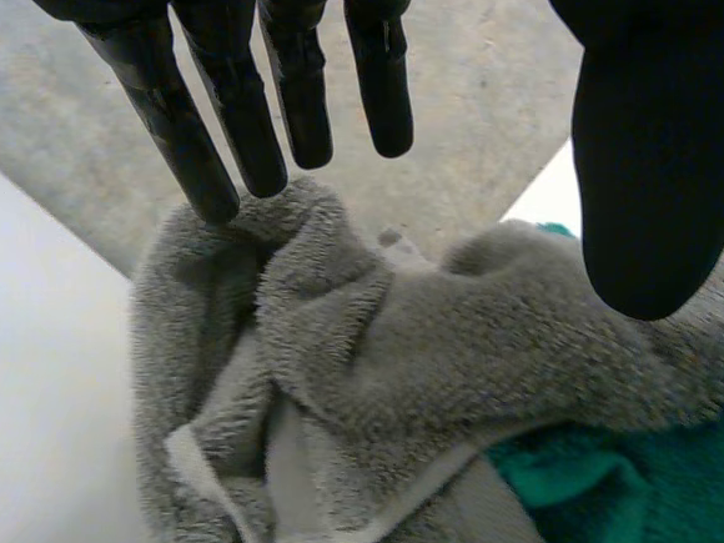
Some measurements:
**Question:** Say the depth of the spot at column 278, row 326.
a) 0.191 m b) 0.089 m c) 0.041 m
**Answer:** a) 0.191 m

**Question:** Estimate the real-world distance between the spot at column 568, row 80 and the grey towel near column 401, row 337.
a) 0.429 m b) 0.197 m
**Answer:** a) 0.429 m

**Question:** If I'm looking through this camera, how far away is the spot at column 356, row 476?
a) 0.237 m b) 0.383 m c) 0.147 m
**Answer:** c) 0.147 m

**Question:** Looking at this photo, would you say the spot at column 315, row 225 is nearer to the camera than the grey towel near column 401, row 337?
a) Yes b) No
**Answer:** b) No

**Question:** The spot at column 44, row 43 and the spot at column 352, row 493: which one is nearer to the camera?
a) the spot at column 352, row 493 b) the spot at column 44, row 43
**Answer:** a) the spot at column 352, row 493

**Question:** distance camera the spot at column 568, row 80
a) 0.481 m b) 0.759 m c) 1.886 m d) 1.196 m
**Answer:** a) 0.481 m

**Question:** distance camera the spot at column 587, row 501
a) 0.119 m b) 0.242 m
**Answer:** a) 0.119 m

